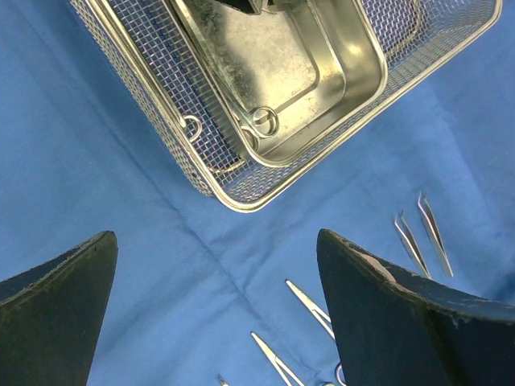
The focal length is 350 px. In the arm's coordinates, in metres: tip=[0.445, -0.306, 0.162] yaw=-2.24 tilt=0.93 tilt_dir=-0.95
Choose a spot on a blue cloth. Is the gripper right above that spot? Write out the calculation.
Blue cloth: at (22, 164)
Spot straight below the gripper: (156, 217)
Offset right in the picture ≈ -0.095 m
Offset up in the picture ≈ 0.041 m
Picture right, in the arm's axes = (cos(yaw), sin(yaw)) = (cos(-2.24), sin(-2.24)) = (-0.620, -0.784)
Picture up, in the arm's axes = (-sin(yaw), cos(yaw)) = (0.784, -0.620)
Move = offset right × picture right + offset up × picture up = -0.095 × (-0.620, -0.784) + 0.041 × (0.784, -0.620) = (0.091, 0.049) m
New position = tip + move = (0.445, -0.306) + (0.091, 0.049) = (0.536, -0.257) m
Length of the move = √(0.091² + 0.049²) = 0.103 m
Lined up (within 0.02 m)? 0.103 ≥ 0.02, so no
